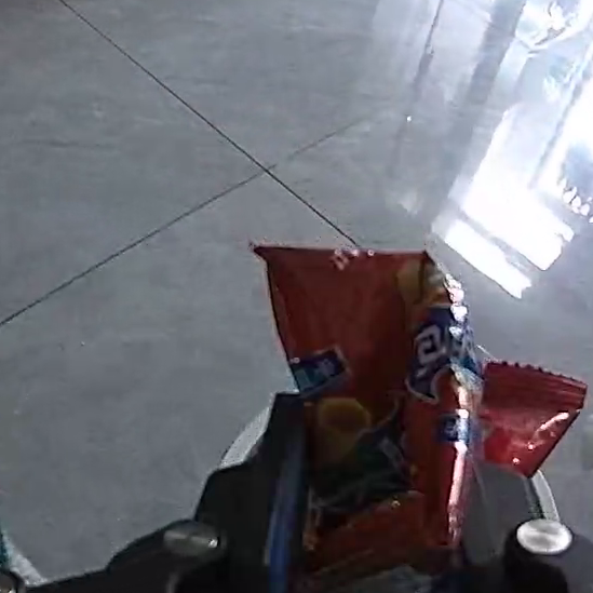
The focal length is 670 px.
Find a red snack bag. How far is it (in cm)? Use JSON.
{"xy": [375, 332], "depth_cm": 11.2}
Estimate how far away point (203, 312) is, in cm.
81.2
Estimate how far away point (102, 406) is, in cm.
69.2
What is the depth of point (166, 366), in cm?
74.7
